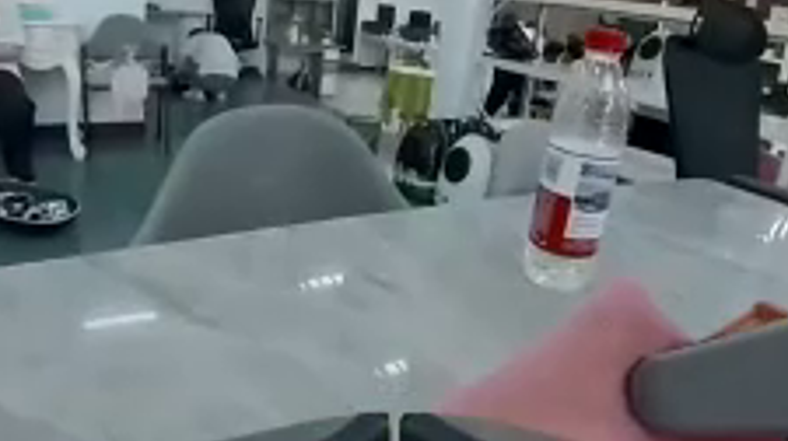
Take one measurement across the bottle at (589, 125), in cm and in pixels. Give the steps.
Physical size ≈ 22.0 cm
Edge pixels: (553, 283), (612, 31)
Apparent size = sqrt((612 - 553)^2 + (283 - 31)^2) = 259 px
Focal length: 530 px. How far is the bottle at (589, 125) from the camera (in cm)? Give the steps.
Distance = focal length * physical size / apparent size = 530 * 22.0 / 259 = 45.0 cm
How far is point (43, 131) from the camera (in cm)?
266.1
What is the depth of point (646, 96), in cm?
246.4
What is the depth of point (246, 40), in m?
5.047
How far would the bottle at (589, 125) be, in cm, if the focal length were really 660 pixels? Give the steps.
Distance = focal length * physical size / apparent size = 660 * 22.0 / 259 = 56.1 cm
